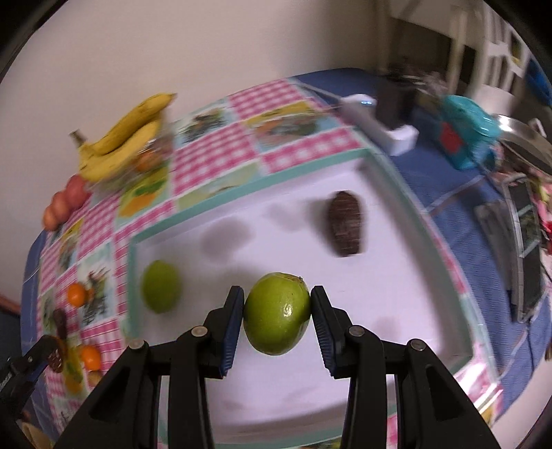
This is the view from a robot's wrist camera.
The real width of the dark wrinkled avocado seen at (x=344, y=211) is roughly 0.029 meters.
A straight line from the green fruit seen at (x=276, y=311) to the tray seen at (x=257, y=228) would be 0.121 meters long.
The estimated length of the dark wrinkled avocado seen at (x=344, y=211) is 0.055 meters.
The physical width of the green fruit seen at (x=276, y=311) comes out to 0.035 meters.
